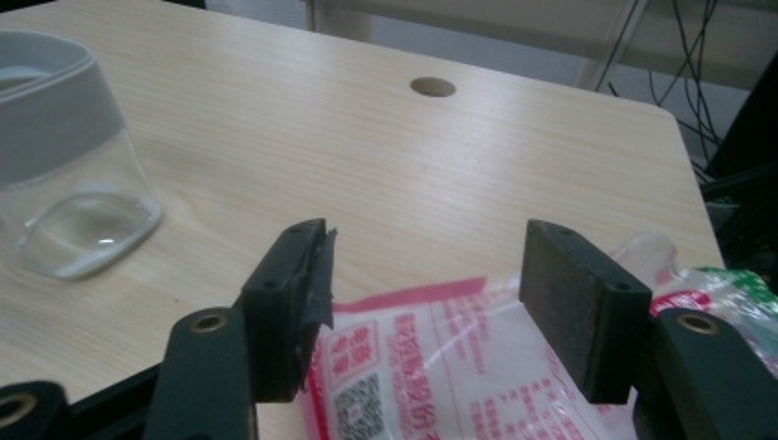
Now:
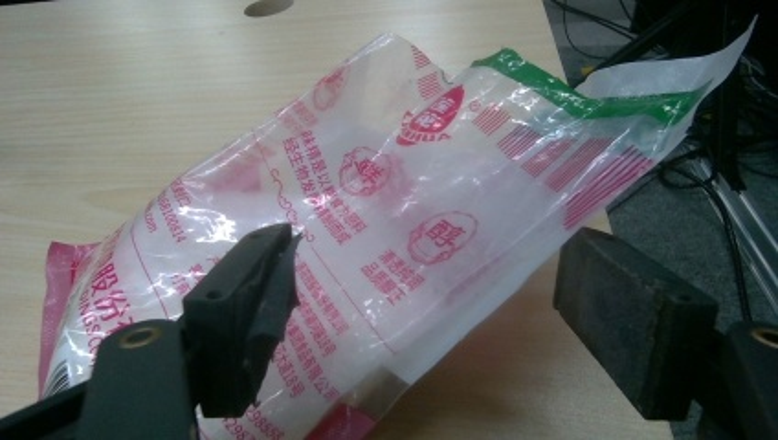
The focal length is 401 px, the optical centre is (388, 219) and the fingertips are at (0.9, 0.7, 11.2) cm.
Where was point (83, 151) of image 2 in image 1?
[273, 184]
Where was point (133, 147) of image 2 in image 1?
[318, 197]
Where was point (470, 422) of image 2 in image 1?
out of view
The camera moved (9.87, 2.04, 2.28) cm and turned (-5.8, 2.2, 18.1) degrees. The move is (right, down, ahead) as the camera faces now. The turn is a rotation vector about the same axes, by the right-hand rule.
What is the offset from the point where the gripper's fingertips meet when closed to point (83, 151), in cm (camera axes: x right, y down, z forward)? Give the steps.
Match in image 1: (273, 184)
Lens distortion: small
Without the rotation = (273, 184) rotated by (5.8, -2.2, -18.1) degrees = (243, 184)
Disparity in x = 243 - 83 = 160 px
Pixels from centre = 243 - 388 = -145 px
Depth = (focal length · move right - pixels from centre · move ahead) / disparity = (401 · 9.87 - (-145) · 2.28) / 160 = (3957.87 - (-330.6)) / 160 = 4288.47 / 160 = 26.8 cm
Right of the camera ≈ -20.6 cm
Down from the camera ≈ -4.6 cm
Offset = (right, down, depth) - fingertips = (-20.6, -4.6, 26.8) - (0.9, 0.7, 11.2) = (-21.5, -5.3, 15.6) cm
Between the fingers? no
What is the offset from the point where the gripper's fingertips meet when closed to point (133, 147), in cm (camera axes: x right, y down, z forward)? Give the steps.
Match in image 1: (318, 197)
Lens distortion: small
Without the rotation = (318, 197) rotated by (5.8, -2.2, -18.1) degrees = (292, 182)
Disparity in x = 292 - 133 = 159 px
Pixels from centre = 292 - 388 = -96 px
Depth = (focal length · move right - pixels from centre · move ahead) / disparity = (401 · 9.87 - (-96) · 2.28) / 159 = (3957.87 - (-218.88)) / 159 = 4176.75 / 159 = 26.3 cm
Right of the camera ≈ -16.9 cm
Down from the camera ≈ -4.8 cm
Offset = (right, down, depth) - fingertips = (-16.9, -4.8, 26.3) - (0.9, 0.7, 11.2) = (-17.8, -5.5, 15.1) cm
Between the fingers? no
